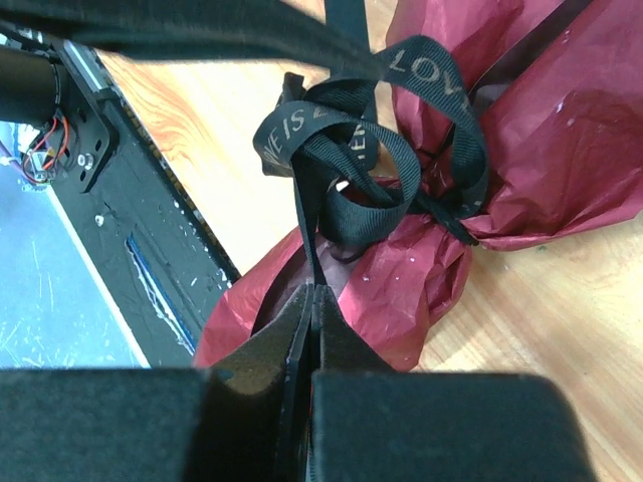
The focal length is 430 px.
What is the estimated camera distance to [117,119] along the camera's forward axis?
362mm

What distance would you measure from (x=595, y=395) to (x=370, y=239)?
12.5 cm

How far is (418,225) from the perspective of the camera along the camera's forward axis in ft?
0.56

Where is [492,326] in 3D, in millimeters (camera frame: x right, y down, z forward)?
(84, 42, 209)

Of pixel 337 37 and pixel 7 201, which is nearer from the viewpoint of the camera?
pixel 337 37

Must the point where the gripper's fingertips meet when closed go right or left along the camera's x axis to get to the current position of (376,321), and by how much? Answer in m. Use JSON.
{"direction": "right", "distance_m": 0.024}

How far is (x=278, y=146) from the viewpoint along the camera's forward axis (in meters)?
0.16

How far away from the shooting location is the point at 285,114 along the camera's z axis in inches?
6.14

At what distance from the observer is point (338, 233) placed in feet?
0.56

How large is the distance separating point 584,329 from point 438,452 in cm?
19.4

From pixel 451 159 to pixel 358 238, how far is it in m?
0.04

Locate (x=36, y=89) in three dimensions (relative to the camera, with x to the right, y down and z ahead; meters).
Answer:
(-0.240, -0.128, 0.367)

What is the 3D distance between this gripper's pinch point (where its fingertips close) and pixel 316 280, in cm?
2.9

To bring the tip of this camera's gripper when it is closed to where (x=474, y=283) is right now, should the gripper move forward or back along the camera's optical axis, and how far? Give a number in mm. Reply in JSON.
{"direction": "forward", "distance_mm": 63}

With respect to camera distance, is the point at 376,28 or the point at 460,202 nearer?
the point at 460,202

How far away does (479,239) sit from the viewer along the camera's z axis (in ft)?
0.55

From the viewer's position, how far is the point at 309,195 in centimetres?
16.7

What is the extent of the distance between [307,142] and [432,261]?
0.07 meters

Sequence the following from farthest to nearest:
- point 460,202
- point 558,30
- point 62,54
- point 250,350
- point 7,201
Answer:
point 7,201 > point 62,54 > point 460,202 > point 558,30 > point 250,350

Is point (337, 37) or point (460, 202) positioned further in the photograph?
point (460, 202)

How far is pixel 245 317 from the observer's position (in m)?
0.26

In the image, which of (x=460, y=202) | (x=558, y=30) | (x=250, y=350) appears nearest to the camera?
(x=250, y=350)

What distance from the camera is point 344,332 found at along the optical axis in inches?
3.92

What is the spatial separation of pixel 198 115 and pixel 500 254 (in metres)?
0.23

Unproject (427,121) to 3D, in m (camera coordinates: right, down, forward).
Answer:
(0.039, -0.044, 0.157)

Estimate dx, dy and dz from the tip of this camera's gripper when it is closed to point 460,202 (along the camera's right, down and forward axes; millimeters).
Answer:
(54, -33, 10)

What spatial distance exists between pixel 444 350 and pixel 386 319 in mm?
66
